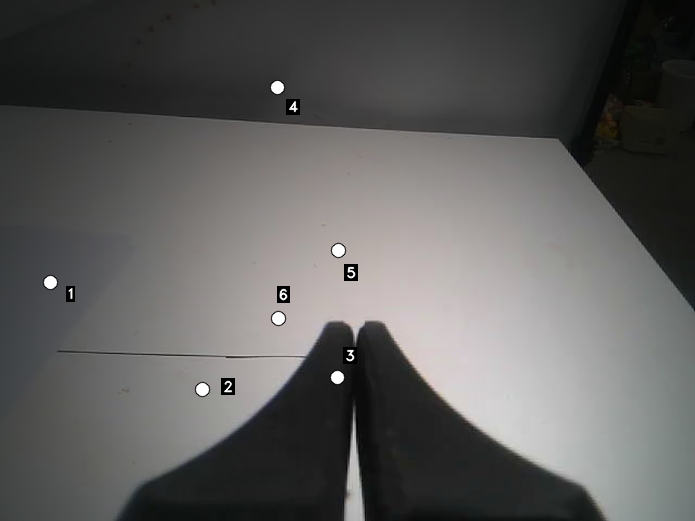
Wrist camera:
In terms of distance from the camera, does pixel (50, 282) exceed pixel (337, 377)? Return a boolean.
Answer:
true
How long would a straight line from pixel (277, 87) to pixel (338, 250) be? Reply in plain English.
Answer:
I get 34.3 cm.
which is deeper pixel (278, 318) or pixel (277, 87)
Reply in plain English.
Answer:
Pixel (277, 87) is deeper.
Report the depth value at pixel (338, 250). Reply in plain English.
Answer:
Roughly 45.5 cm from the viewpoint.
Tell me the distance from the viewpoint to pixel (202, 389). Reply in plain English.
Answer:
About 32.4 cm.
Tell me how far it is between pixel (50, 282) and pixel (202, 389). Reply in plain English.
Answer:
Around 15.7 cm.
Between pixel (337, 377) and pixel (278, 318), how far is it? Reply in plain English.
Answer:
Straight line: 29.6 cm.
